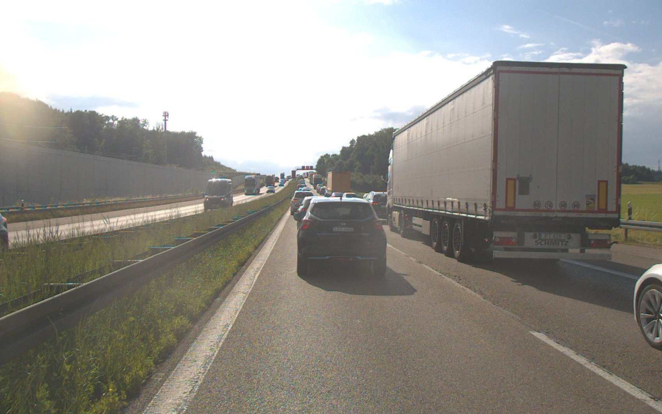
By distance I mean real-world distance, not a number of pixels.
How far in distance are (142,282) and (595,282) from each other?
27.3 ft

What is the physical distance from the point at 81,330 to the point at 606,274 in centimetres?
1041

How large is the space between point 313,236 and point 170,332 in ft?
17.9

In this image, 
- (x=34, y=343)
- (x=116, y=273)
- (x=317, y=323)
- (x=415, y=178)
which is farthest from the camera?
(x=415, y=178)

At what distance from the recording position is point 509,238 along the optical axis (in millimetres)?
12351

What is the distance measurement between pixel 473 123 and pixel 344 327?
26.0 ft

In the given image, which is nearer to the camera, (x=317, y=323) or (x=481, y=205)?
(x=317, y=323)

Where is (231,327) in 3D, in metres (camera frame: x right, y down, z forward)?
(-1.16, 1.33, 7.36)

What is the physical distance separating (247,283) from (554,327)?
5.30 metres

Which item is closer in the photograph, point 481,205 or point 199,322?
point 199,322

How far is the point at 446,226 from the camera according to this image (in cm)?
1663

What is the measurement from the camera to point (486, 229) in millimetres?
14695

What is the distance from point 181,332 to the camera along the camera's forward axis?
268 inches

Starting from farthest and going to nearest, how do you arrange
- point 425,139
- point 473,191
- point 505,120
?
point 425,139, point 473,191, point 505,120

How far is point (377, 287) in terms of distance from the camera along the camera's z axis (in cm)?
1054

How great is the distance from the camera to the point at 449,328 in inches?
294

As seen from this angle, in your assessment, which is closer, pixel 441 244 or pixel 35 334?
pixel 35 334

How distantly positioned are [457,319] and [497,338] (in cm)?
107

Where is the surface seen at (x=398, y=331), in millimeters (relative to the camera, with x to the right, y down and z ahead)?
(766, 1346, 7206)

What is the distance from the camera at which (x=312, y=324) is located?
750cm

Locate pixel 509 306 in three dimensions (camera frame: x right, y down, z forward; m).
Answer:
(2.52, 1.33, 8.97)

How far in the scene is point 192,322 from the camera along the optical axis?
7545 mm

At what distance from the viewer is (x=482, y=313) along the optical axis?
8.34 metres
